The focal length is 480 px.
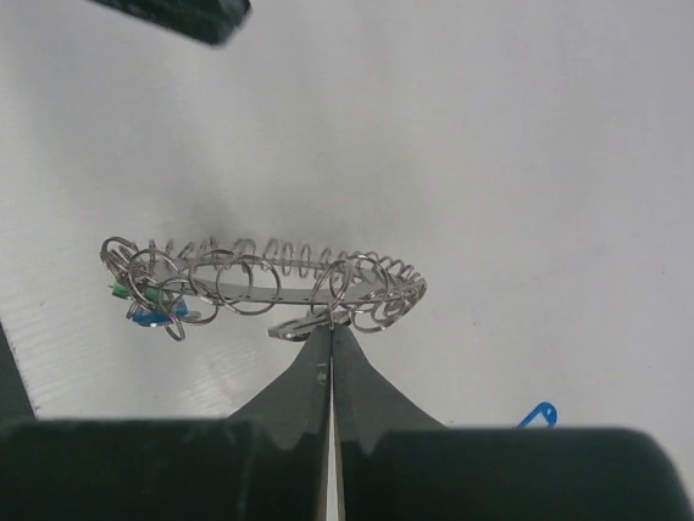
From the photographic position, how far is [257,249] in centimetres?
31.2

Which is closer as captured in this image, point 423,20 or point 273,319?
point 273,319

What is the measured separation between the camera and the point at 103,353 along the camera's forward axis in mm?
280

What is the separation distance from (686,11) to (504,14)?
0.663ft

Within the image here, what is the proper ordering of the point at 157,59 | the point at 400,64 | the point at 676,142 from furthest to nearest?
the point at 676,142 → the point at 400,64 → the point at 157,59

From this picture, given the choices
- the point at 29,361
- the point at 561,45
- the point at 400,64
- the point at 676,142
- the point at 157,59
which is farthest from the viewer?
the point at 676,142

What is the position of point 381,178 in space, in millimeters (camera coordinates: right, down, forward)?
(24, -58, 343)

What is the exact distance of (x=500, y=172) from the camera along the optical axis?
14.90 inches

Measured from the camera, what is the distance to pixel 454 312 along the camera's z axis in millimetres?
364

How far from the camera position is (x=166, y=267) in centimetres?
28.0

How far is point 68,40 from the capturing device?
27.6 centimetres

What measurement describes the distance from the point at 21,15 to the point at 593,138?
420mm

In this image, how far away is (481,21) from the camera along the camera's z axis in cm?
37.2

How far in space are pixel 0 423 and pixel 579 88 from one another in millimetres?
481

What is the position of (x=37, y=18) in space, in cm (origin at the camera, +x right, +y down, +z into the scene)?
(-17.7, -13.8, 27.1)

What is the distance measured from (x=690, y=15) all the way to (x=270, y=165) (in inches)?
16.62

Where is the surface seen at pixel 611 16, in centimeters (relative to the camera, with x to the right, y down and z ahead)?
(22.6, -20.8, 41.8)

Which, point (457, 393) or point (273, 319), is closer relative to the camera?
point (273, 319)

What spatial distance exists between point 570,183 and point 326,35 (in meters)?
0.23

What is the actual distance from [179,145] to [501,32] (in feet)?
0.86

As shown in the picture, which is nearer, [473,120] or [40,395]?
[40,395]

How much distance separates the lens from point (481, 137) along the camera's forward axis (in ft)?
1.22

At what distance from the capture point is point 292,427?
0.240 feet
